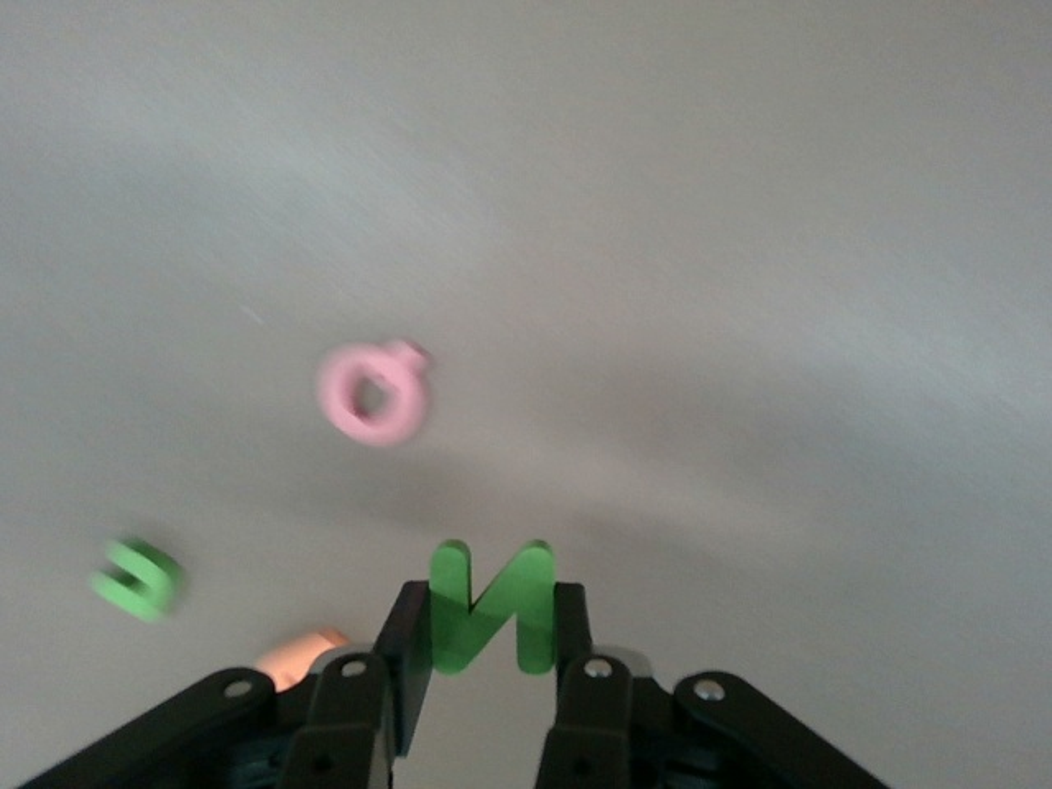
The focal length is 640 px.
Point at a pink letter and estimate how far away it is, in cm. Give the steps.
Pixel: (373, 390)
Edge pixels: (318, 393), (428, 393)
Size in pixels = 428 - 318 = 110 px
Physical size ≈ 3.8 cm
Depth = focal length * physical size / size in pixels = 640 * 3.8 / 110 = 22.1 cm
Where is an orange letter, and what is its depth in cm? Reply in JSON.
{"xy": [298, 651], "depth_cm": 23.8}
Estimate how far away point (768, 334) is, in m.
0.218
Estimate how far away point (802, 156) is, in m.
0.209
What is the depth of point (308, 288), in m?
0.223
